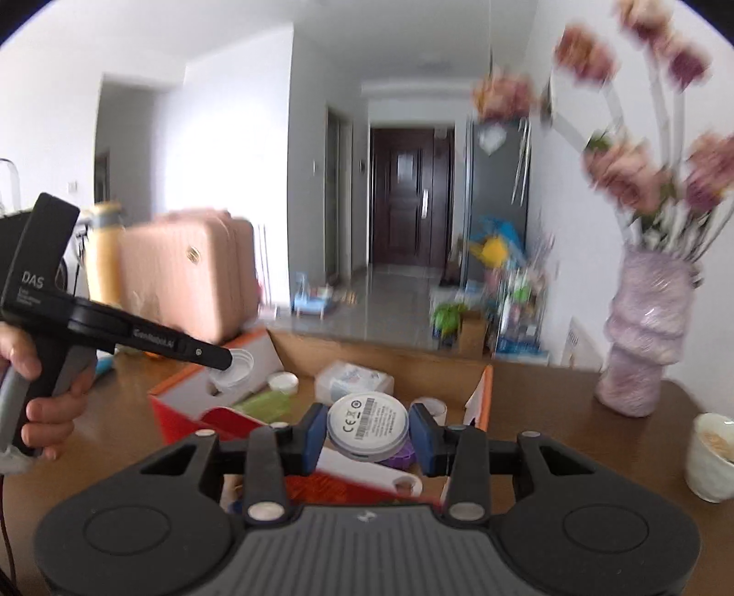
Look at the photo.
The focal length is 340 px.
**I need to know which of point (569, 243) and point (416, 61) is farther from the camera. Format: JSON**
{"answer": "point (416, 61)"}

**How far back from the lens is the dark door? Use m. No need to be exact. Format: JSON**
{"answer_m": 4.5}

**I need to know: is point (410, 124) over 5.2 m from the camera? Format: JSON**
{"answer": false}

